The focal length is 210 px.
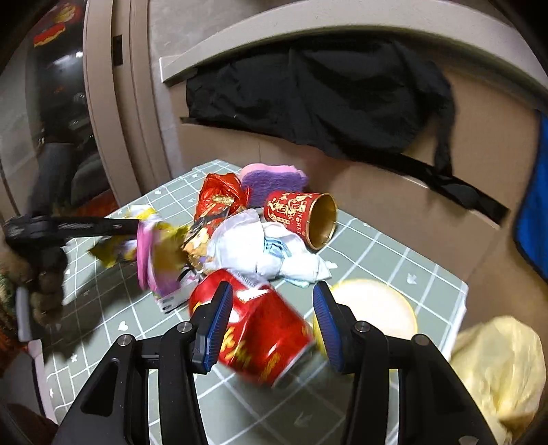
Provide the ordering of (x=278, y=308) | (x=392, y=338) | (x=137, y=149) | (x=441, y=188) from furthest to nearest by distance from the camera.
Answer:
(x=137, y=149) > (x=441, y=188) > (x=278, y=308) > (x=392, y=338)

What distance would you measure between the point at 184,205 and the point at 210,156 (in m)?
0.271

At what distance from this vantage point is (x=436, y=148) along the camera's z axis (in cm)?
15.9

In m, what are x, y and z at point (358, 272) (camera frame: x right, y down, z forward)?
(0.103, 0.049, 0.235)

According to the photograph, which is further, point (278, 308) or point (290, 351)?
point (278, 308)

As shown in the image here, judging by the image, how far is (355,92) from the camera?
0.207 m

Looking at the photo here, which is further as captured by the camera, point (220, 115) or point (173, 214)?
point (220, 115)

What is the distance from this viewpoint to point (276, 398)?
0.136 meters

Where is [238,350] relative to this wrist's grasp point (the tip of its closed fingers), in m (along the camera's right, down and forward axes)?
(-0.026, 0.050, 0.005)

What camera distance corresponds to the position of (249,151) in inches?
17.22

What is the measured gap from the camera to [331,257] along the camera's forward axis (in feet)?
0.842

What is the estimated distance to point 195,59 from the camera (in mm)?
366

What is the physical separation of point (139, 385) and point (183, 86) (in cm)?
73.9

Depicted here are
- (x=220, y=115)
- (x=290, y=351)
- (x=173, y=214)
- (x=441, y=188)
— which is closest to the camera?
(x=290, y=351)

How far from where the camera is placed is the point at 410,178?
0.223 m

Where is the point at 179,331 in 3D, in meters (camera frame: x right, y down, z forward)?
(-0.037, 0.040, 0.072)

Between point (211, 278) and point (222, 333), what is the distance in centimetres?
9.1

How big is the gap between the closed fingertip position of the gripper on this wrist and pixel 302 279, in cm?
10.3

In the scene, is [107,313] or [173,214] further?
[173,214]

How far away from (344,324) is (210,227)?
18.4cm

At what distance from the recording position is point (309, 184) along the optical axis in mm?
359

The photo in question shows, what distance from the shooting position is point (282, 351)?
0.412 feet

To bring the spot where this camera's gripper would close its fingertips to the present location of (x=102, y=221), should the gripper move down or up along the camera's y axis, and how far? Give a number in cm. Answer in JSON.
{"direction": "up", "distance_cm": 4.6}

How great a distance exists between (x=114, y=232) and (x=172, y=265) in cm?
7.9

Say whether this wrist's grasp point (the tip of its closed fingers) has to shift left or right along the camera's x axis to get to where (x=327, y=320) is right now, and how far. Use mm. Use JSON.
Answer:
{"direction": "right", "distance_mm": 24}

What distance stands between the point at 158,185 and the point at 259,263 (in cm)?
73.7

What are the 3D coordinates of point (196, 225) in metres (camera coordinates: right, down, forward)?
(-0.087, -0.007, 0.232)
